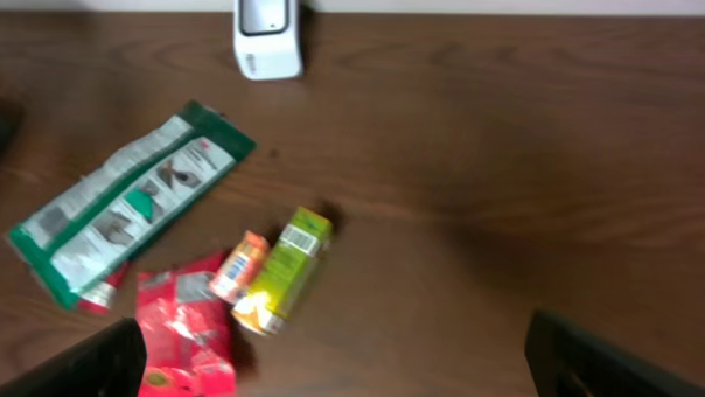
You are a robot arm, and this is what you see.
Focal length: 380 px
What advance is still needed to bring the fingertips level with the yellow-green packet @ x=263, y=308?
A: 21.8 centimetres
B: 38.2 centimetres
A
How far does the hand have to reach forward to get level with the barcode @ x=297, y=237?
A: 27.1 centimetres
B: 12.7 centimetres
A
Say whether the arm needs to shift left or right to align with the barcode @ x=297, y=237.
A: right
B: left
B
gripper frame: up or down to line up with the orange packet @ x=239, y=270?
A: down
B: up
A
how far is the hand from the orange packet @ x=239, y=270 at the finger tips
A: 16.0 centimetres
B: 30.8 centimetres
B
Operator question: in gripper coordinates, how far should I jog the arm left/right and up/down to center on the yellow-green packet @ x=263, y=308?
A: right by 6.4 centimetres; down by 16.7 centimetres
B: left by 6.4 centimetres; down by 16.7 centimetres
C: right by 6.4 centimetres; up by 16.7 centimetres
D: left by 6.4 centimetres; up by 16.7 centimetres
B
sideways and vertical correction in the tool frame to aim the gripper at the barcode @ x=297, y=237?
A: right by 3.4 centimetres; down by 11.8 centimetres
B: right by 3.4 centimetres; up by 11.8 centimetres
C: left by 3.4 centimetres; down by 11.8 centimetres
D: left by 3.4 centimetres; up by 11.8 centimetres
C
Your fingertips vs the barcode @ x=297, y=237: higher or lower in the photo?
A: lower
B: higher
A
